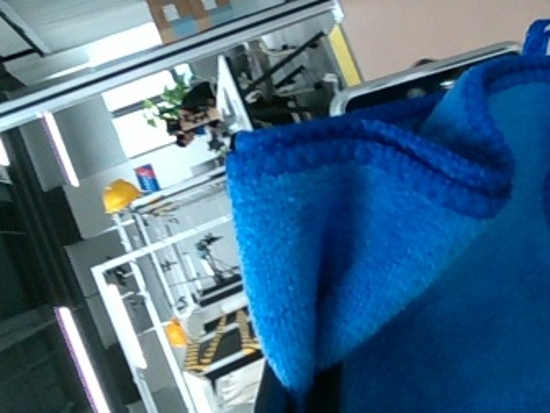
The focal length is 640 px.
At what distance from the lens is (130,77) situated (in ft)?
4.167

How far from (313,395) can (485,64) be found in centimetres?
9.6

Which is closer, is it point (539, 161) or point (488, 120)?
point (488, 120)

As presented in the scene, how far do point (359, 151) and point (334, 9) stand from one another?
4.055 feet

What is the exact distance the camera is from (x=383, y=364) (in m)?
0.165

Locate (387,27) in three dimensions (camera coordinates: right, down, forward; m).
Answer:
(0.197, -0.315, 1.080)

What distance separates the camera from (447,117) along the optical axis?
16.0 cm

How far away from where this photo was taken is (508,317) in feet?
0.580

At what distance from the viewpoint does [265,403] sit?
13.9 centimetres

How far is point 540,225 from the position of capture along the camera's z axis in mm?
183

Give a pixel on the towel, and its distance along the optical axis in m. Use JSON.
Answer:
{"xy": [472, 290], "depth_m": 0.177}

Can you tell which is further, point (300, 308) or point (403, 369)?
point (403, 369)

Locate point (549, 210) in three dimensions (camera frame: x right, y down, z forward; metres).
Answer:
(0.083, 0.001, 0.184)

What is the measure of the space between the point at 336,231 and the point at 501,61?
71 mm

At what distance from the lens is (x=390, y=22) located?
41.50 inches

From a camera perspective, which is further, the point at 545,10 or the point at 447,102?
the point at 545,10

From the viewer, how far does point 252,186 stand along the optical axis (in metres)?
0.137

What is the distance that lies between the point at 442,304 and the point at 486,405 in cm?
2.9
